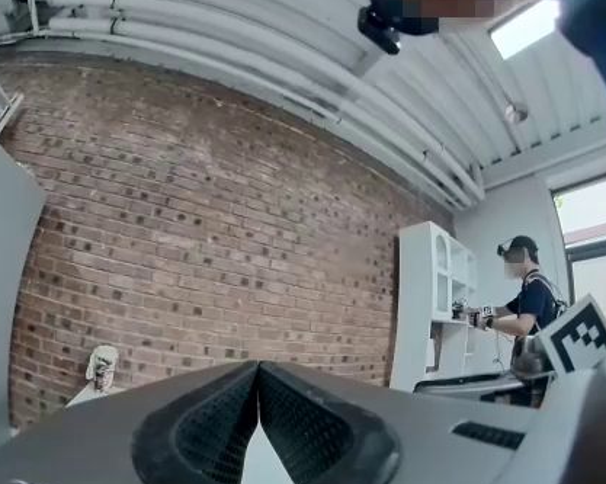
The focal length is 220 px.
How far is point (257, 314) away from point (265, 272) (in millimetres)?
212

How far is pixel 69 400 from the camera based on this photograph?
0.44 metres

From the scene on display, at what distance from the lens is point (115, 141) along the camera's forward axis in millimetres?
784

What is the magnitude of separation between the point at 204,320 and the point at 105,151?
0.95 m

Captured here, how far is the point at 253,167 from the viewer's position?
1172 mm

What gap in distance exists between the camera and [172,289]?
81.3cm

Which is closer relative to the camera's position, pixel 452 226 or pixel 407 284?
pixel 407 284

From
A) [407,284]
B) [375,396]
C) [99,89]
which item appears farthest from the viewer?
[407,284]

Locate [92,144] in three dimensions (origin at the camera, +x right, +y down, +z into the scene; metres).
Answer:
(-0.985, -0.507, 0.716)

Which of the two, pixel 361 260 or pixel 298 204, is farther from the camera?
pixel 361 260

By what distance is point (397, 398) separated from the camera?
2.77 inches

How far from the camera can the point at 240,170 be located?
1.12 m

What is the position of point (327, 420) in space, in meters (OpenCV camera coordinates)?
(0.011, 0.059, 0.061)

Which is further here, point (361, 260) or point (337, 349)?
point (361, 260)

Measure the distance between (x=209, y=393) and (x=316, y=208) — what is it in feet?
4.30

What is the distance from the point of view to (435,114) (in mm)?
1701

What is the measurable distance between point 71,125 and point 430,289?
2.27 meters

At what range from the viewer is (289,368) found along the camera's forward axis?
95mm

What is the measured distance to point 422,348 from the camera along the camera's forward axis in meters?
1.27

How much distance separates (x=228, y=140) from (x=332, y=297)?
107.2cm

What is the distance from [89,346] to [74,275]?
31.0cm

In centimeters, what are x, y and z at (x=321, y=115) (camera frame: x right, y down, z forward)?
(16.7, -93.8, 155.1)

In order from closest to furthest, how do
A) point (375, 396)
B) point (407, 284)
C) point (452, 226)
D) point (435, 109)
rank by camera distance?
point (375, 396) → point (407, 284) → point (435, 109) → point (452, 226)
